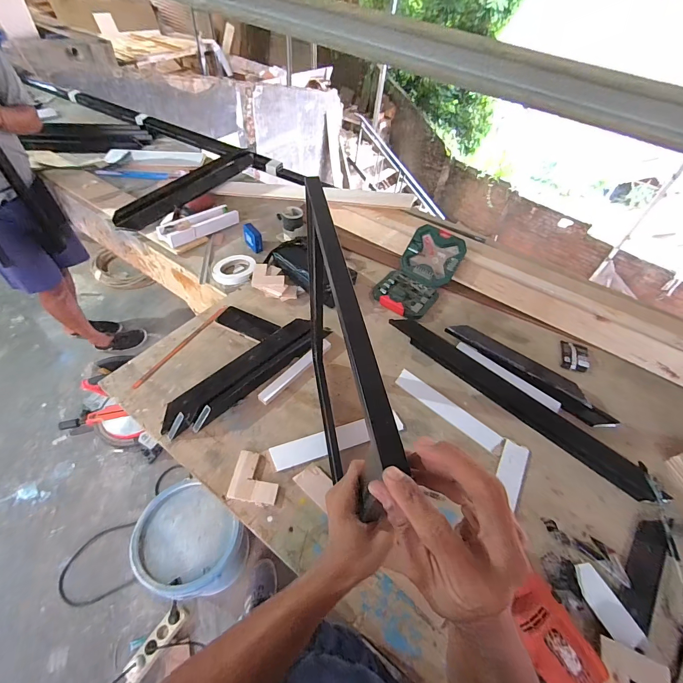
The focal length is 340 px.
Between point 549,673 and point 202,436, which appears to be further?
point 202,436

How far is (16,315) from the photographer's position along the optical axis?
5.888 ft

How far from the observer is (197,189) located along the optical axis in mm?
1275

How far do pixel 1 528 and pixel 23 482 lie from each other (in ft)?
0.534

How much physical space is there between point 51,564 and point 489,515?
160.6cm

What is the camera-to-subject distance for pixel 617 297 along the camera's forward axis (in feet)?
3.100

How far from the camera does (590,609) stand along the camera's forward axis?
0.564 metres

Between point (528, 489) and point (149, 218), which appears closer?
point (528, 489)

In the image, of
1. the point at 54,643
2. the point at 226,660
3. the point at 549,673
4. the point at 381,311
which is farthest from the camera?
the point at 54,643

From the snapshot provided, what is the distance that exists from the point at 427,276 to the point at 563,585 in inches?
30.71

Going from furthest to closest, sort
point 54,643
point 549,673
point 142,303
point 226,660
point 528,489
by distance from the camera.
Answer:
1. point 142,303
2. point 54,643
3. point 528,489
4. point 549,673
5. point 226,660

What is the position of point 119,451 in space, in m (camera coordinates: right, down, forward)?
(-0.932, 0.459, 1.432)

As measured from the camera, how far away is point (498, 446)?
745mm

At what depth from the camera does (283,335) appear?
864 millimetres

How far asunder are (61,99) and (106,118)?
22.2 centimetres

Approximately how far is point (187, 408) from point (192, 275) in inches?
19.84

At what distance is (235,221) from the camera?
120.4 cm

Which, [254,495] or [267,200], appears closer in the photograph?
[254,495]

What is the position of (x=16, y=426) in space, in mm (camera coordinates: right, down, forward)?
(-1371, 360, 1441)

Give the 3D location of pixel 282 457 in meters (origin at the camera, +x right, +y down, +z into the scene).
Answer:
(-0.119, 0.234, 0.689)

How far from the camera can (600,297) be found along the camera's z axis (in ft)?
3.149

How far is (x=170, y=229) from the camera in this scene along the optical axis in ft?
3.640

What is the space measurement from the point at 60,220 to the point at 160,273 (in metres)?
0.557
